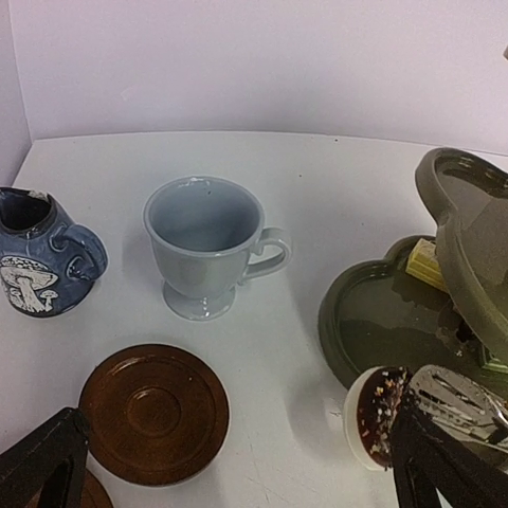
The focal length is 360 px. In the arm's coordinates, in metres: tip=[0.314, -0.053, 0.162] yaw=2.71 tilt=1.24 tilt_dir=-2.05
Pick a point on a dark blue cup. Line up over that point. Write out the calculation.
Dark blue cup: at (40, 254)
Spot straight below the gripper: (211, 493)
Error right in the image: about -0.144 m
Error up in the image: about 0.145 m
Image right, in the arm's axes = (cos(yaw), sin(yaw)) = (cos(2.71), sin(2.71)) = (-0.908, 0.418)
Image up, in the arm's axes = (-sin(yaw), cos(yaw)) = (-0.418, -0.908)
Move = error right * image right + error up * image up = -0.144 * (-0.908, 0.418) + 0.145 * (-0.418, -0.908) = (0.070, -0.192) m
New position = tip + move = (0.314, -0.053) + (0.070, -0.192) = (0.384, -0.245) m
Length of the move = sqrt(0.070^2 + (-0.192)^2) = 0.204 m
Lined up already (within 0.02 m)? 0.204 >= 0.02, so no
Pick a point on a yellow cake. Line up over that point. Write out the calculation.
Yellow cake: at (424, 265)
Spot straight below the gripper: (211, 493)
Error right in the image: about 0.208 m
Error up in the image: about 0.203 m
Image right, in the arm's axes = (cos(yaw), sin(yaw)) = (cos(2.71), sin(2.71)) = (-0.908, 0.418)
Image up, in the arm's axes = (-sin(yaw), cos(yaw)) = (-0.418, -0.908)
Move = error right * image right + error up * image up = 0.208 * (-0.908, 0.418) + 0.203 * (-0.418, -0.908) = (-0.274, -0.097) m
New position = tip + move = (0.314, -0.053) + (-0.274, -0.097) = (0.040, -0.150) m
Length of the move = sqrt((-0.274)^2 + (-0.097)^2) = 0.291 m
Lined up already (within 0.02 m)? 0.291 >= 0.02, so no
